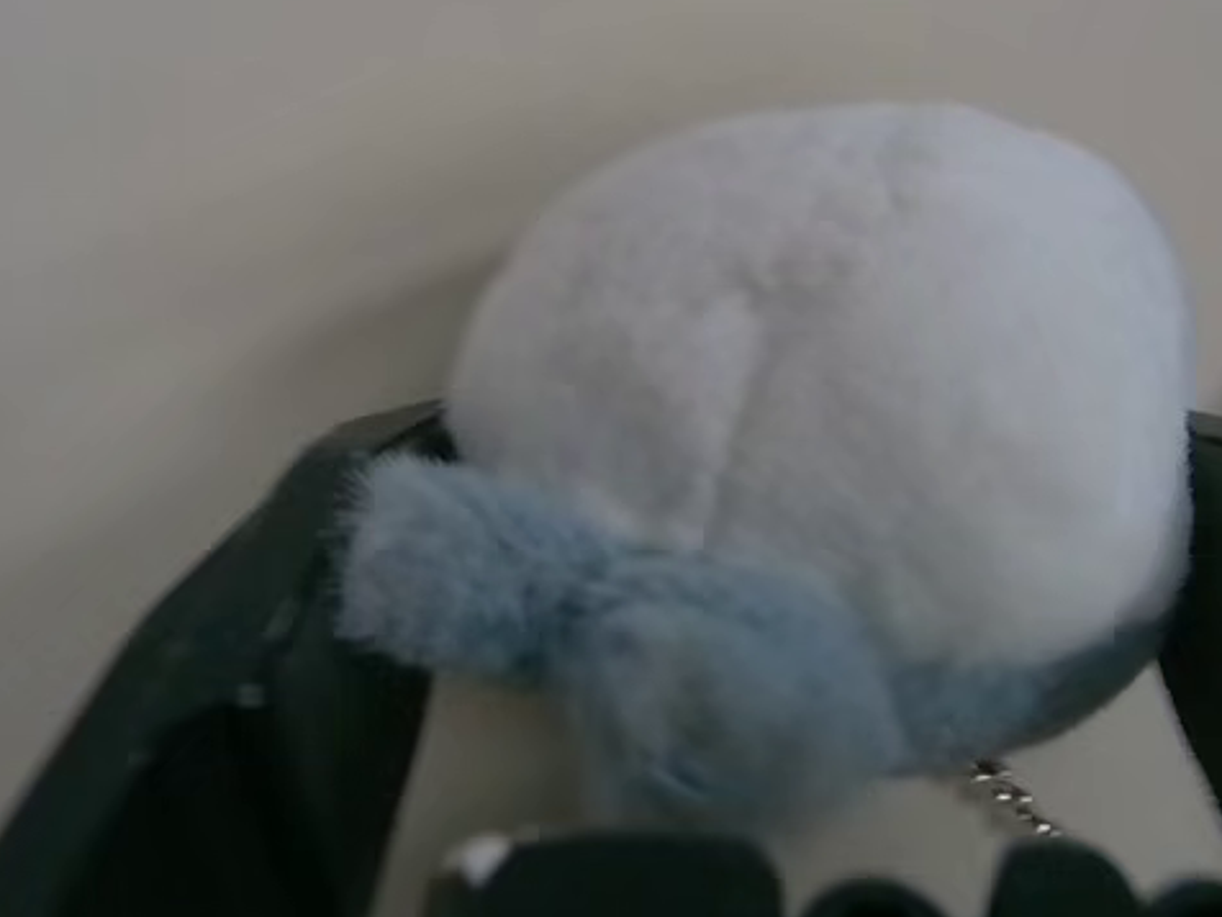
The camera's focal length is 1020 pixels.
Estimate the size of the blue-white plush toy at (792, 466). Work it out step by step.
True size ≈ 6.1 cm
Edge pixels: (376, 466), (1187, 466)
Size in the image = 1187 - 376 = 811 px
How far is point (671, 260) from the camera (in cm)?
7.7
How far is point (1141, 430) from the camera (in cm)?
7.5
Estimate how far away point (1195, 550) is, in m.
0.080
